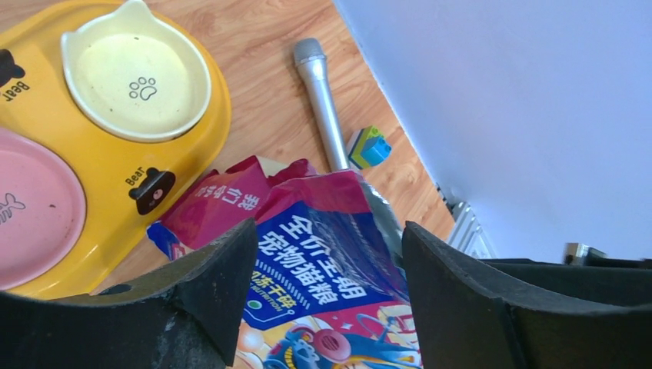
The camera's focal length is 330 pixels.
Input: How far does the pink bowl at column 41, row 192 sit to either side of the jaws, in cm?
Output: Left by 26.0 cm.
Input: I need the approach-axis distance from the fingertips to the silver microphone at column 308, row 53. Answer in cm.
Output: 37.1 cm.
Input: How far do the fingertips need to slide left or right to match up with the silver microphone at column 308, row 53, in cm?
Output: Left by 3.4 cm.
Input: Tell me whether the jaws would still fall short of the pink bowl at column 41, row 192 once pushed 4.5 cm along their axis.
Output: Yes.
